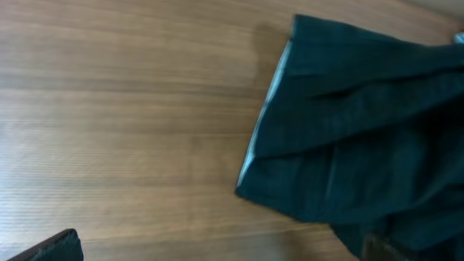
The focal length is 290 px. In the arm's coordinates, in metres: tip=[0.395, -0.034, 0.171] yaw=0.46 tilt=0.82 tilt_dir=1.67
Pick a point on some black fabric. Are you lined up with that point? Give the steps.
Black fabric: pixel (360, 144)
Going straight down, the gripper lands at: (147, 234)
Error right in the image ~ 0.208 m
Error up in the image ~ 0.093 m
Image right, in the arm's axes = (cos(yaw), sin(yaw)) = (cos(0.46), sin(0.46)) = (0.896, 0.444)
Image up, in the arm's axes = (-sin(yaw), cos(yaw)) = (-0.444, 0.896)
Move = error right * image right + error up * image up = 0.208 * (0.896, 0.444) + 0.093 * (-0.444, 0.896) = (0.145, 0.176) m
New position = tip + move = (0.395, -0.034) + (0.145, 0.176) = (0.540, 0.142) m
Distance to move = sqrt(0.145**2 + 0.176**2) = 0.228 m
Lined up (within 0.02 m)? 0.228 >= 0.02, so no
